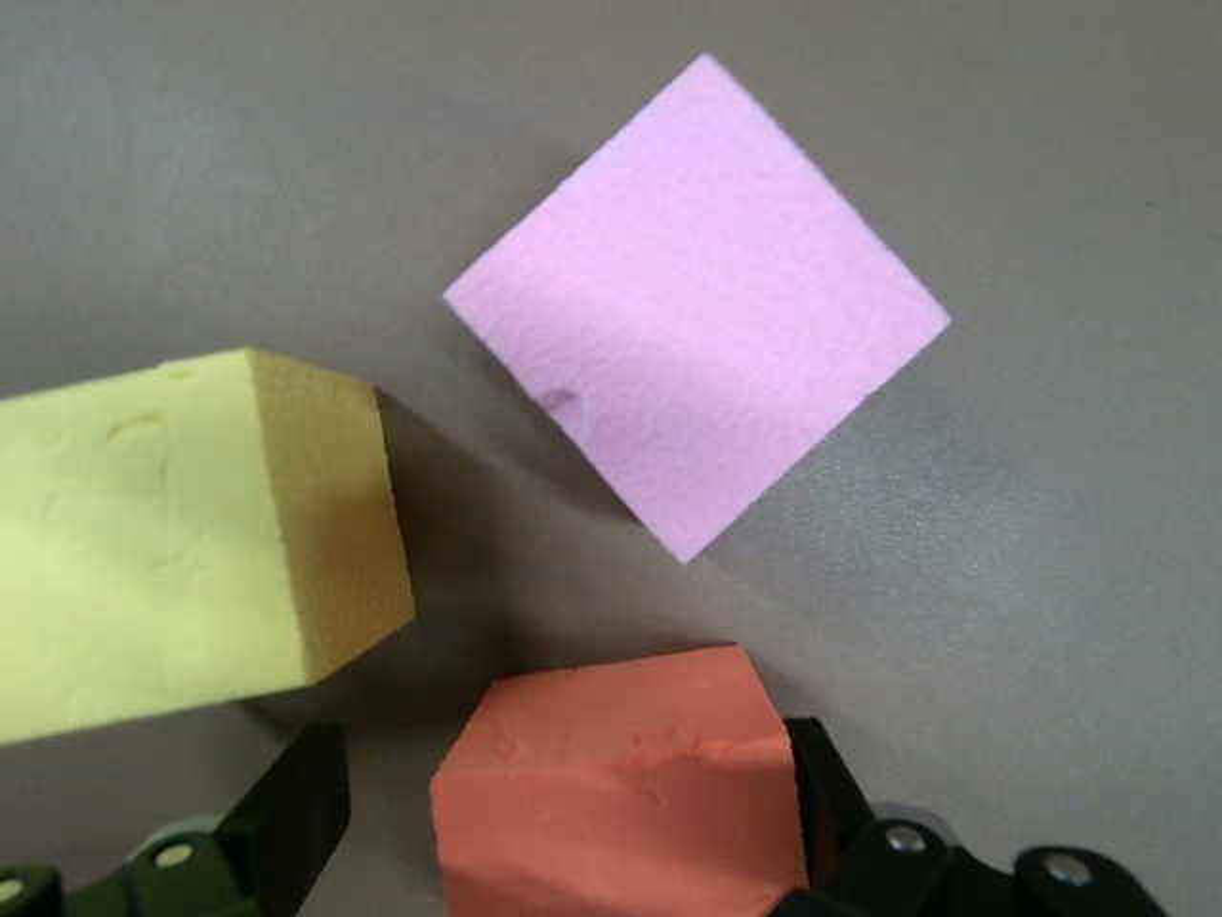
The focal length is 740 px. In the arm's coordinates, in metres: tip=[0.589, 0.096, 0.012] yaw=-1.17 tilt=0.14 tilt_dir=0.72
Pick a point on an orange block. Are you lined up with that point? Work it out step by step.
Orange block: at (623, 791)
Spot straight below the gripper: (566, 730)
Offset right in the picture ~ 0.013 m
Offset up in the picture ~ 0.003 m
Picture right, in the arm's axes = (cos(yaw), sin(yaw)) = (cos(-1.17), sin(-1.17)) = (0.390, -0.921)
Picture up, in the arm's axes = (-sin(yaw), cos(yaw)) = (0.921, 0.390)
Move = offset right * picture right + offset up * picture up = 0.013 * (0.390, -0.921) + 0.003 * (0.921, 0.390) = (0.008, -0.011) m
Target = tip + move = (0.589, 0.096) + (0.008, -0.011) = (0.597, 0.085) m
Distance to move = sqrt(0.008**2 + (-0.011)**2) = 0.014 m
Lined up (within 0.02 m)? 0.014 < 0.02, so yes
